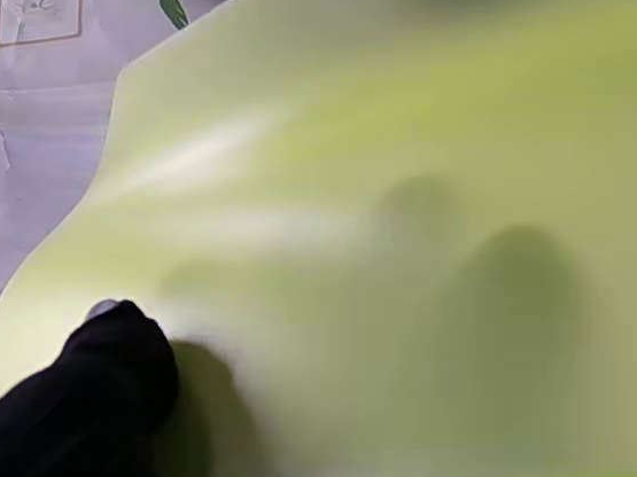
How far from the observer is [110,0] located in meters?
0.78

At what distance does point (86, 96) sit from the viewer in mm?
753

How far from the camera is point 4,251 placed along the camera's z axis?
630 millimetres

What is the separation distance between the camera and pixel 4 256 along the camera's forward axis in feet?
2.06

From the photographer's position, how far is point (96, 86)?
29.76 inches

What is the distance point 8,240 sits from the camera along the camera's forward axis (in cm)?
63.9
